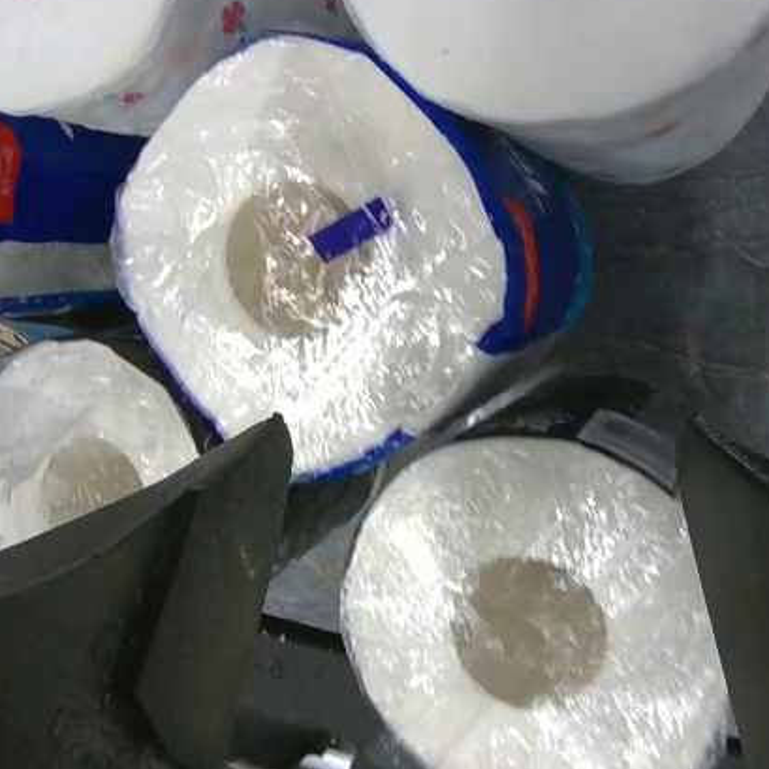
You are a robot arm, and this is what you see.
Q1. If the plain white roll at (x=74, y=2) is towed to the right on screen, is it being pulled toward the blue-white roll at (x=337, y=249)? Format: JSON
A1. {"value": "yes"}

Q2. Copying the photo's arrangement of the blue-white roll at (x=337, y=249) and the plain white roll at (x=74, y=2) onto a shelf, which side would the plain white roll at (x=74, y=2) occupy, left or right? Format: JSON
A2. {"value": "left"}

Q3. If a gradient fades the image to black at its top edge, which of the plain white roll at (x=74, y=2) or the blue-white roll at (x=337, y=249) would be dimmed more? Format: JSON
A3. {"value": "the plain white roll"}

